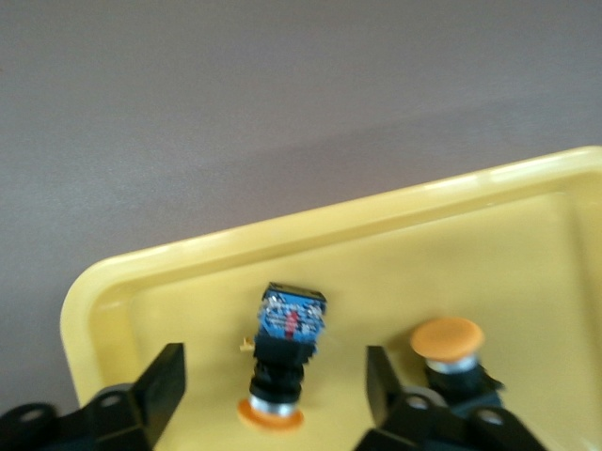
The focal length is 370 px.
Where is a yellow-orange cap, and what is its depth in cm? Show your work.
Pixel: (446, 340)
Endpoints: (410, 340), (483, 340)
Span in the image = 483 - 410 = 73 px
Real span ≈ 4.0 cm
Distance = focal length × real span / span in the image = 370 × 4.0 / 73 = 20.3 cm
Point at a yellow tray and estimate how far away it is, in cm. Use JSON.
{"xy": [496, 246], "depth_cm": 22.8}
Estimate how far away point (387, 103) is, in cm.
22.3
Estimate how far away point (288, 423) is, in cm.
20.0
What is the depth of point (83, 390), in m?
0.188
